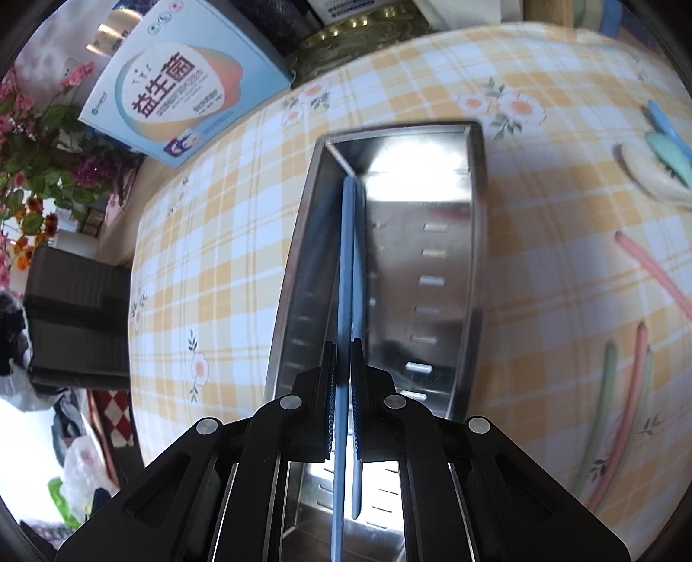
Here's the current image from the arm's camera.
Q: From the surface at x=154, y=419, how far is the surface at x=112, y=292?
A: Roughly 39.7 cm
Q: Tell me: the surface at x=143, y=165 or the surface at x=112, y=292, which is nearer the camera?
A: The surface at x=112, y=292
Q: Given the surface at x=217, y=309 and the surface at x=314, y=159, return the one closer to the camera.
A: The surface at x=314, y=159
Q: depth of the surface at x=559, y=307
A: Roughly 10.8 cm
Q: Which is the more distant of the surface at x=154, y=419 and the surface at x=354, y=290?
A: The surface at x=154, y=419
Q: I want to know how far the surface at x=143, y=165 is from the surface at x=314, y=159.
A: Roughly 71.6 cm
